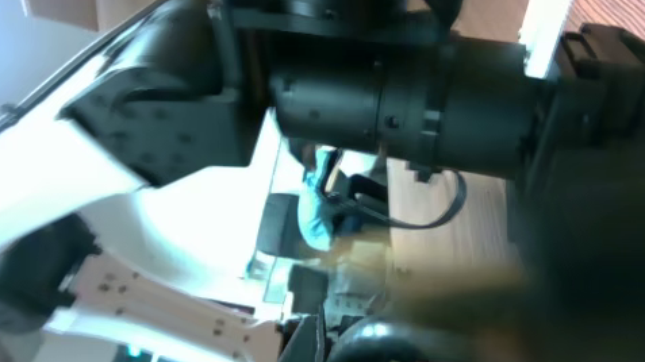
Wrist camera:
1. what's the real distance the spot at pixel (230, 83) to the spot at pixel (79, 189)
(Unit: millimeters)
108 mm
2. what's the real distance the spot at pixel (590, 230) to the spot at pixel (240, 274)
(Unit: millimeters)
3654 mm
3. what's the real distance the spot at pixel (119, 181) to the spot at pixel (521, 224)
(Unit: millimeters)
180 mm
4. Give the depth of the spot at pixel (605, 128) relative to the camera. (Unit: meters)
0.135 m
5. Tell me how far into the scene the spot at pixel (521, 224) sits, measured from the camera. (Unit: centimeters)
16.0 cm
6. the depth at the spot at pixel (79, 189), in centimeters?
22.6 cm
